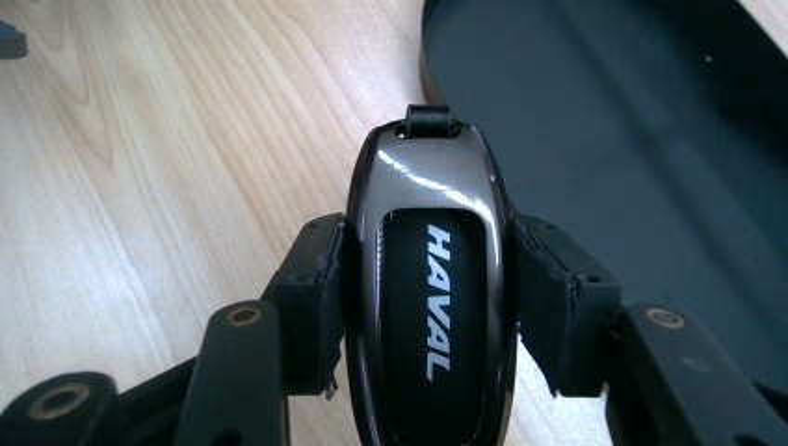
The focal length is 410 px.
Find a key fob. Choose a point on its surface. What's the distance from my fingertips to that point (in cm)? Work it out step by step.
Where the fingertips would meet: pixel (425, 246), depth ≈ 11.2 cm
Key fob: pixel (430, 337), depth ≈ 8.3 cm
Ahead = object depth - fingertip depth = 8.3 - 11.2 = -2.9 cm
Right of the fingertips ≈ -0.1 cm
Down from the fingertips ≈ 1.7 cm
Total distance = √(ahead² + right² + down²) = √((-2.9)² + (-0.1)² + 1.7²) = 3.4 cm
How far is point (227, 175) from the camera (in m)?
0.218
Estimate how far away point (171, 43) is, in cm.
23.5
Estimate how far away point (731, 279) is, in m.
0.202
